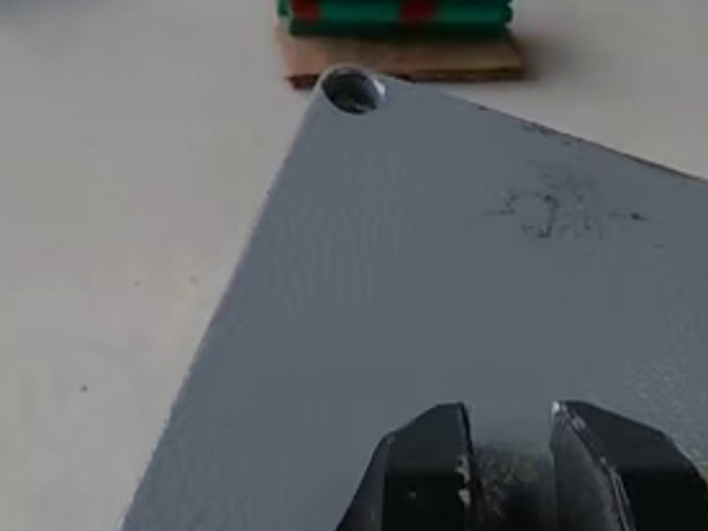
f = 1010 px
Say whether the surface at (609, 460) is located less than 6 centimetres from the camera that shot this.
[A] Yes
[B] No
B
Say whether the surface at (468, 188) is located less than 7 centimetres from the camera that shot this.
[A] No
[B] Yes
A
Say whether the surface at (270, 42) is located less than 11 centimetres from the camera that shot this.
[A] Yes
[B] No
B
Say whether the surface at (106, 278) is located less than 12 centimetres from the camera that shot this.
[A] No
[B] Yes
A
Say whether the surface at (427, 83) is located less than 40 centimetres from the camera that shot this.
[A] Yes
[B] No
A
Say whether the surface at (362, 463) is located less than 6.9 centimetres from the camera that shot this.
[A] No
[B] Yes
A
